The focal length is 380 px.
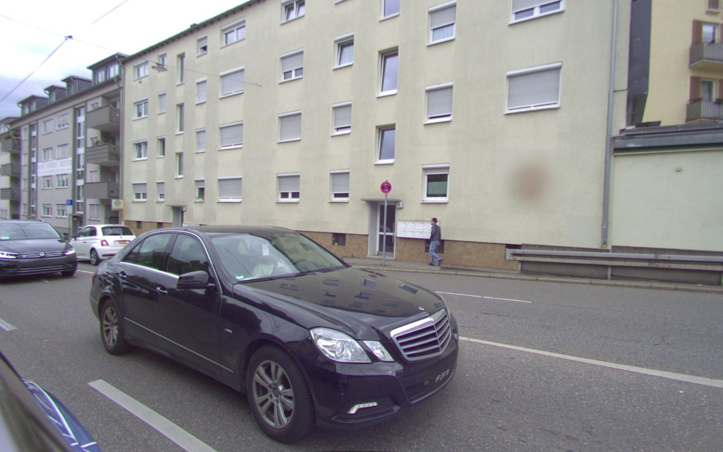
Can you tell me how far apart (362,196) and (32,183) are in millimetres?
44326

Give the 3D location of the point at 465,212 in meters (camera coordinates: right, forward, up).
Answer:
(3.89, 13.30, 0.43)

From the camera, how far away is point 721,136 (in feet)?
30.9

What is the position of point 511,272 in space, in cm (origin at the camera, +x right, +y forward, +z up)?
(439, 1061, -132)

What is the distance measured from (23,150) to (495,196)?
172ft

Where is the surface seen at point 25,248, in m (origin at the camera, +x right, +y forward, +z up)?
(-8.39, 9.52, -0.59)

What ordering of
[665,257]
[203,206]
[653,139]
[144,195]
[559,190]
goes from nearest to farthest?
[665,257]
[653,139]
[559,190]
[203,206]
[144,195]

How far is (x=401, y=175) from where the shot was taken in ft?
48.5

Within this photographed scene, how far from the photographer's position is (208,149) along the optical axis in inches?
875

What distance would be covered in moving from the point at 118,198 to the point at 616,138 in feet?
103

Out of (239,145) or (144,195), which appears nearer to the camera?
(239,145)

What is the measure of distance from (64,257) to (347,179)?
33.5ft

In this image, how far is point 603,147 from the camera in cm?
1098

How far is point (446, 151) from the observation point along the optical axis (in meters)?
13.7

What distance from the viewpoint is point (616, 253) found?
9.21 m

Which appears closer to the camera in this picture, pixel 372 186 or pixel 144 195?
pixel 372 186

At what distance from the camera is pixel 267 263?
4669 millimetres

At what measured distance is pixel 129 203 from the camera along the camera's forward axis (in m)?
27.8

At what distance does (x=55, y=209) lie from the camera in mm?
36783

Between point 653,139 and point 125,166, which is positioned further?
point 125,166

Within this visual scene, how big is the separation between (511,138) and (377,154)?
532 centimetres

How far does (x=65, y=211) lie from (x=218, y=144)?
24255 mm

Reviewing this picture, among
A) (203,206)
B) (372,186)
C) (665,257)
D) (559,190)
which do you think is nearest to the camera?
(665,257)
